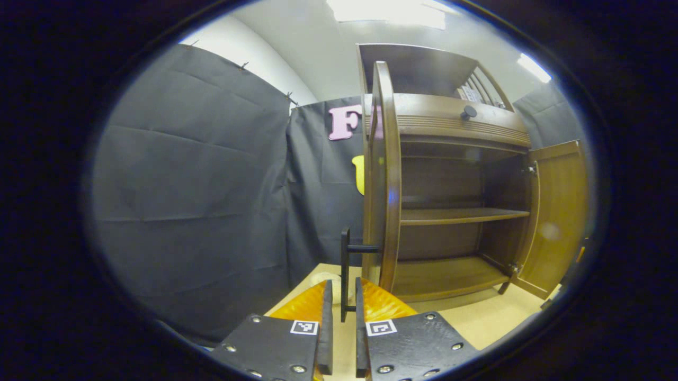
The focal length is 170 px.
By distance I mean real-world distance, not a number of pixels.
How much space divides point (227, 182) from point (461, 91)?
1.471 m

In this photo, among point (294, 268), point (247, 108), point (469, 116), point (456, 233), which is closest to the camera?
point (469, 116)

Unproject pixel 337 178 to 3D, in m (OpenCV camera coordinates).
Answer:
(-0.002, -0.144, 1.416)

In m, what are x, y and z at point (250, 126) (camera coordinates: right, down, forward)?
(-0.650, -0.564, 1.047)

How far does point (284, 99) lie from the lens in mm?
1503

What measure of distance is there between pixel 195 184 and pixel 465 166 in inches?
54.08

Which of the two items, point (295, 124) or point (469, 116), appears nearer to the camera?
point (469, 116)

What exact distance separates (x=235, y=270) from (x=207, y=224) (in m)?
0.366

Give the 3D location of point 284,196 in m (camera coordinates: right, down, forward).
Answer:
(-0.453, 0.023, 1.393)

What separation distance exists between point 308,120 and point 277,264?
151.6 cm

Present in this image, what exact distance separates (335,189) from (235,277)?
3.503 ft

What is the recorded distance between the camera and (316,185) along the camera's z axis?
1431 millimetres

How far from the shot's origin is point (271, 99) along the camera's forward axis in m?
1.301

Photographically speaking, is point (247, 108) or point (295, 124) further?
point (295, 124)

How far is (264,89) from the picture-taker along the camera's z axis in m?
1.183

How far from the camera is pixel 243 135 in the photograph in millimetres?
984

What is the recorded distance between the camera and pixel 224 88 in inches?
29.57

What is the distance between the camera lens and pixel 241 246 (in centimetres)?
88.3

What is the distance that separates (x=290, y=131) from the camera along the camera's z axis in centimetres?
151.5

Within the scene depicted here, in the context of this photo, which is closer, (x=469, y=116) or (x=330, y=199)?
(x=469, y=116)

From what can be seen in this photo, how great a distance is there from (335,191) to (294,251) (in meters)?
0.695

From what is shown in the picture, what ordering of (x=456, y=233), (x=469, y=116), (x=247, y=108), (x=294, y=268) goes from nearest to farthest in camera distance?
1. (x=469, y=116)
2. (x=456, y=233)
3. (x=247, y=108)
4. (x=294, y=268)

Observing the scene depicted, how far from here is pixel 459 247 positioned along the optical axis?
2.237ft
